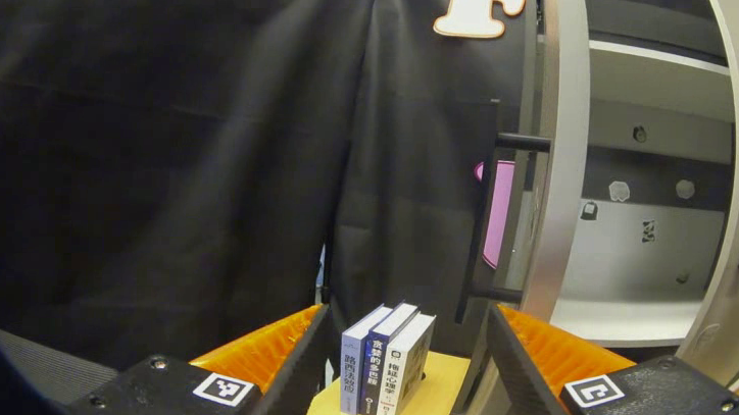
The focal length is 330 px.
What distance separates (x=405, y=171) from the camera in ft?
2.460

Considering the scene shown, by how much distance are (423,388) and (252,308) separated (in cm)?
40.9

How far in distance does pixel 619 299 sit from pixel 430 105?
2.078ft

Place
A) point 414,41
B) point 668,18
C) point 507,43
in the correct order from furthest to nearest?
point 414,41 > point 507,43 > point 668,18

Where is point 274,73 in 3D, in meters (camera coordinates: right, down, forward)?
(-0.174, -0.257, 0.510)

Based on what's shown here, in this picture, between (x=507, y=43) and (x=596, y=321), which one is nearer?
(x=596, y=321)

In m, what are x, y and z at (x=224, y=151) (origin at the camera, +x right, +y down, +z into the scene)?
(-0.229, -0.091, 0.467)

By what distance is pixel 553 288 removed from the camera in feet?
0.392

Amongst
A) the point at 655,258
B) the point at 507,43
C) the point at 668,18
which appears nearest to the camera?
the point at 668,18

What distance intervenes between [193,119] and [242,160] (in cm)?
11.4

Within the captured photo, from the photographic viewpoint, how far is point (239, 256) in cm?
52.7

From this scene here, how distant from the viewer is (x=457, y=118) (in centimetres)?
70.0

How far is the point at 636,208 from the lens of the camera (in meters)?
0.476

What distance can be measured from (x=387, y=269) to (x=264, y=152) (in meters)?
0.442

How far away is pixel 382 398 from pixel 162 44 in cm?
71.3

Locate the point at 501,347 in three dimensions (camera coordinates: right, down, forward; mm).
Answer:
(51, 67, 116)

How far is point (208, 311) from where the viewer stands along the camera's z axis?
1.568 ft

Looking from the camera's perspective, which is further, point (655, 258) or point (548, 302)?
point (655, 258)

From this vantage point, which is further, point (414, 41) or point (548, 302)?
point (414, 41)

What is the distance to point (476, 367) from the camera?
398mm

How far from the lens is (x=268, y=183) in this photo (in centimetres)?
56.1

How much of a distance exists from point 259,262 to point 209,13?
48.4cm

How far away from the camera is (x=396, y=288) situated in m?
0.804
